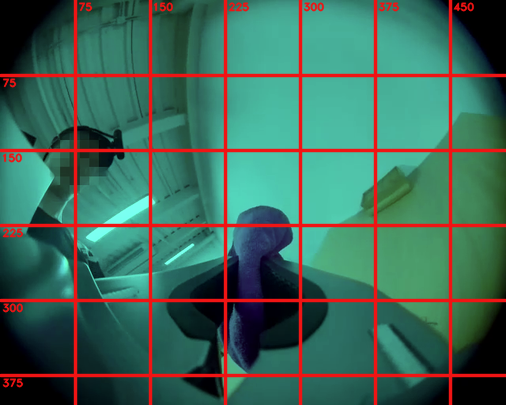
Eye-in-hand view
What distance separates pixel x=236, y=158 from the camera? 112.6 cm
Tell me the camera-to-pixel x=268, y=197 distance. 109.7 cm
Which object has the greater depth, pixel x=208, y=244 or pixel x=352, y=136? pixel x=208, y=244
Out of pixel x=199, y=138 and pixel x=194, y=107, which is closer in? pixel x=194, y=107
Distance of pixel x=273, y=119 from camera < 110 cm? yes
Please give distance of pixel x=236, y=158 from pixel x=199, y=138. 74.9 cm
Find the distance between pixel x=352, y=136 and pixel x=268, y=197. 79.4 cm
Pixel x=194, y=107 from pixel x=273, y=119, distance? 101.1 cm
